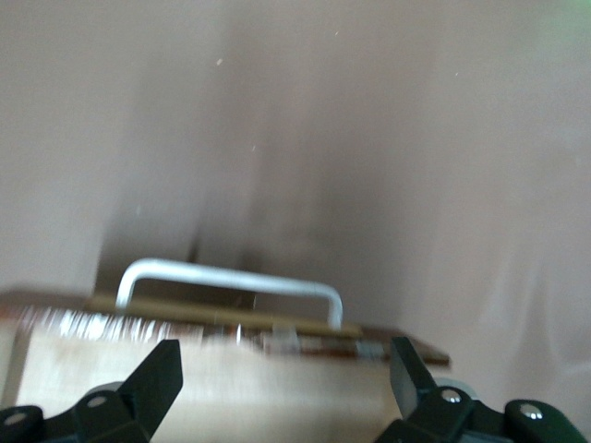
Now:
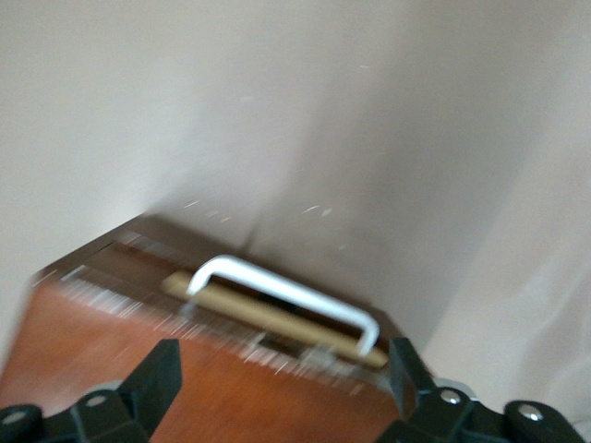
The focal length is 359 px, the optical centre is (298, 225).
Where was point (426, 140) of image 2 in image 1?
[338, 205]
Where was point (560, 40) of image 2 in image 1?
[435, 84]
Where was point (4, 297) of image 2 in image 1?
out of view
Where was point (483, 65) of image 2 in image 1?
[372, 121]
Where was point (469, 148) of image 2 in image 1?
[383, 201]
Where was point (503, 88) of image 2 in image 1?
[398, 137]
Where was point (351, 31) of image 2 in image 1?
[234, 121]
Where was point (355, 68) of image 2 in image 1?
[247, 154]
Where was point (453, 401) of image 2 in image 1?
on the gripper
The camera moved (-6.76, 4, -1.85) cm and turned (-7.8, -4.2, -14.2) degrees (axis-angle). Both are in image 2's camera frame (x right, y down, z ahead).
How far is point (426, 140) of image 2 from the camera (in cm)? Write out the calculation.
In image 1: (338, 205)
Lens distortion: small
Corrected for the turn = (338, 205) rotated by (7.8, 4.2, 14.2) degrees = (375, 169)
Shift in x = 375 − 426 = -51 px
Pixels from centre = 375 − 298 = 77 px
Depth = (focal length × move right − pixels from centre × move ahead) ÷ shift = (359 × (-6.76) − 77 × (-1.85)) ÷ (-51) = (-2426.84 − (-142.45)) ÷ (-51) = -2284.39 ÷ (-51) = 44.8 cm
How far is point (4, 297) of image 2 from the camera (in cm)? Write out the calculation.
In image 1: out of view, so can't triangulate
Depth by eye ≈ 42.0 cm
